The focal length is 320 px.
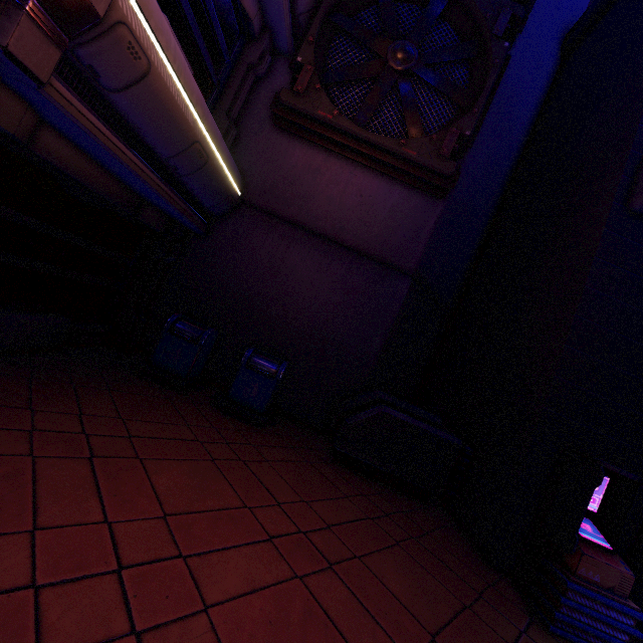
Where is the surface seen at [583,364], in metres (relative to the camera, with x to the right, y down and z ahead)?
(3.93, 0.64, 4.82)

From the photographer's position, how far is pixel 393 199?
7.48 meters

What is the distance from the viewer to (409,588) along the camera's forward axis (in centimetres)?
323

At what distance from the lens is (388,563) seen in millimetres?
3484

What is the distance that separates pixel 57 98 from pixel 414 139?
586 cm

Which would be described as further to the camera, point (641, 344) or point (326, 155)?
point (326, 155)

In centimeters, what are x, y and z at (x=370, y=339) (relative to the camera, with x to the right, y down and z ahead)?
(111, 40, 733)

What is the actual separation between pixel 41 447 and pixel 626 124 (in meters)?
9.58

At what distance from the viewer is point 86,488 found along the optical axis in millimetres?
2670

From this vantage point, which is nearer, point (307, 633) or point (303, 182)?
point (307, 633)

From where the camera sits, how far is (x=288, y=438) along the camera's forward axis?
589 cm

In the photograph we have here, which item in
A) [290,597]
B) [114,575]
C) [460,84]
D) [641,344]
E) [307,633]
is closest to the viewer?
[114,575]

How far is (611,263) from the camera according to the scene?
16.5 feet

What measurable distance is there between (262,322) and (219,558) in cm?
515

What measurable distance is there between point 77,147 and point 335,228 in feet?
15.6

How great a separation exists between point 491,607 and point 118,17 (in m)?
7.09

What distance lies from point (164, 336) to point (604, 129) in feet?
31.0

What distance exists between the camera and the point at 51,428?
323cm

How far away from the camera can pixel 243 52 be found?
703 cm

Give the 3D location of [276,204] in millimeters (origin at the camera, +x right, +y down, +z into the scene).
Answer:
(-1036, -2713, 7453)

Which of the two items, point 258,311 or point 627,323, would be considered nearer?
point 627,323

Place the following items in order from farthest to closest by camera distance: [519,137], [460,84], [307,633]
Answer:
[519,137], [460,84], [307,633]

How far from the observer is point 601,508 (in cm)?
428
